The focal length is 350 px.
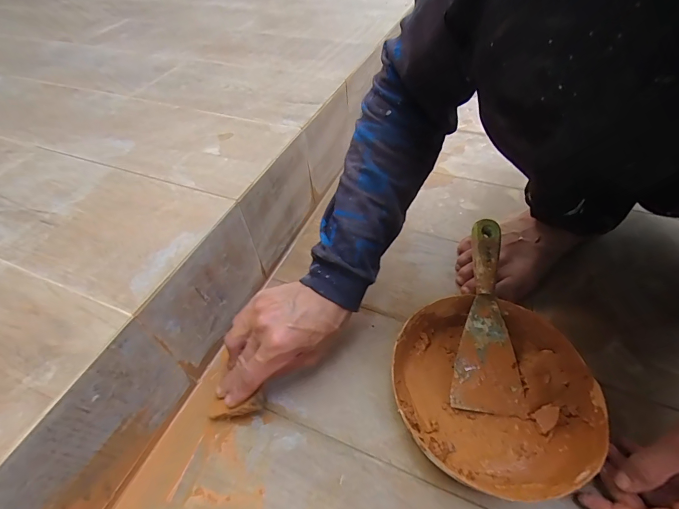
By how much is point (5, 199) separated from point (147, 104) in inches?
8.94

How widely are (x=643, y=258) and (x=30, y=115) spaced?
35.03 inches

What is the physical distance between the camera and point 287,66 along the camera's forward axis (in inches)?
23.57

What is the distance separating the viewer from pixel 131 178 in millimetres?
407

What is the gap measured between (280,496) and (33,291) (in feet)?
0.92

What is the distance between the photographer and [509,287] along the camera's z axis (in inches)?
16.80

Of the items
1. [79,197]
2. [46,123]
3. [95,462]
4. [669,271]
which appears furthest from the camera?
[46,123]

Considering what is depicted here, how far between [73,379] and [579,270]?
1.777 feet

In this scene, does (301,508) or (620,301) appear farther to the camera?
(620,301)

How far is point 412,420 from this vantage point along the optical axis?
1.119 ft

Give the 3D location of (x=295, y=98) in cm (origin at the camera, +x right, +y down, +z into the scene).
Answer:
(-6.4, -22.9, 51.8)

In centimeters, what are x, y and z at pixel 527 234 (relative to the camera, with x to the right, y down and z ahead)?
(23.4, -2.5, 43.9)

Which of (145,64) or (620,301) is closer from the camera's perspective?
(620,301)

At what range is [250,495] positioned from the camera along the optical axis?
0.32m

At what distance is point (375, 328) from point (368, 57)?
47.0 centimetres

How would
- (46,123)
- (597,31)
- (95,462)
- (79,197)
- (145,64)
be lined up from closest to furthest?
(597,31), (95,462), (79,197), (46,123), (145,64)

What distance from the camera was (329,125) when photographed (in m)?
0.53

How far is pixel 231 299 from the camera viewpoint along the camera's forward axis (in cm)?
41.0

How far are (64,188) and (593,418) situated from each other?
0.59m

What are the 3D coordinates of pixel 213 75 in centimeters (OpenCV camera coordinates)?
(-21.0, -29.8, 59.0)

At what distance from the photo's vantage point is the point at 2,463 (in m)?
0.22

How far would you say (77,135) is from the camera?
479 mm

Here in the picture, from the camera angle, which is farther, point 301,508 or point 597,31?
point 301,508
